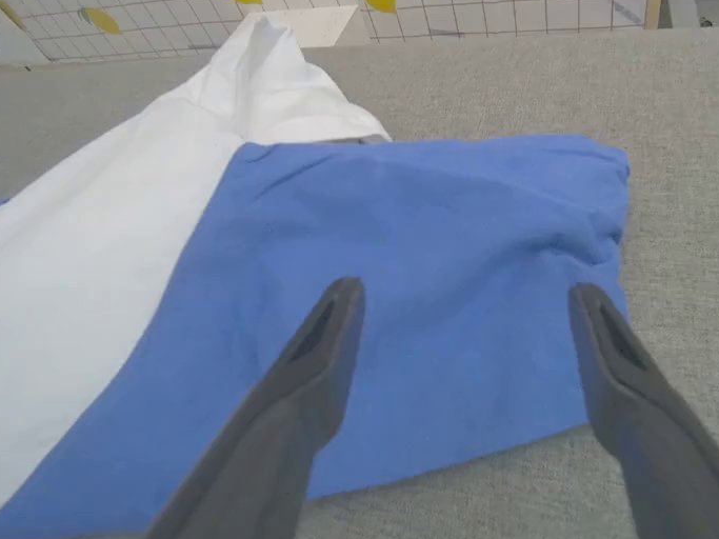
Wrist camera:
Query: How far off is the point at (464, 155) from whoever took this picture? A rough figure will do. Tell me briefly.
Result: The range from the camera to the point at (464, 155) is 194 mm.
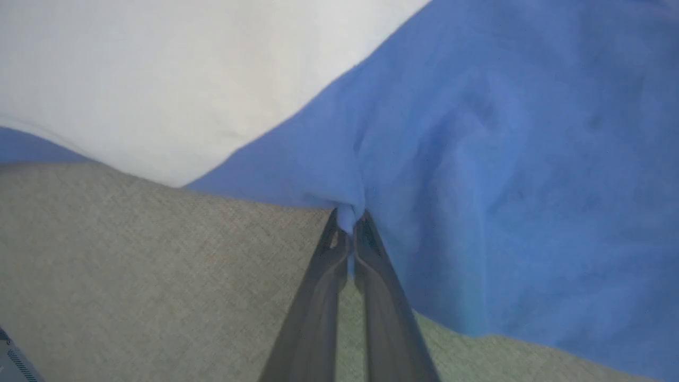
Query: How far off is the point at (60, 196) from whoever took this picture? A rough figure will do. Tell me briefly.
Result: The range from the camera to the point at (60, 196) is 104 mm.
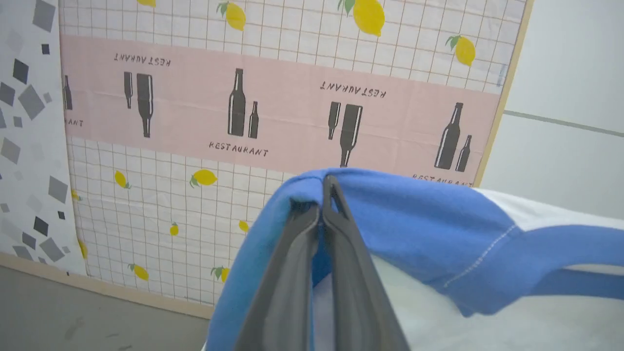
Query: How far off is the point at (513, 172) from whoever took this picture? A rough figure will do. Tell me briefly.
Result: The range from the camera to the point at (513, 172) is 832 mm.
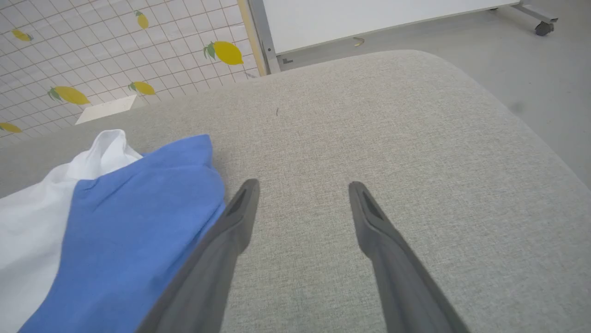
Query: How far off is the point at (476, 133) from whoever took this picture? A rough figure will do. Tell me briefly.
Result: The range from the camera to the point at (476, 133) is 239 mm.
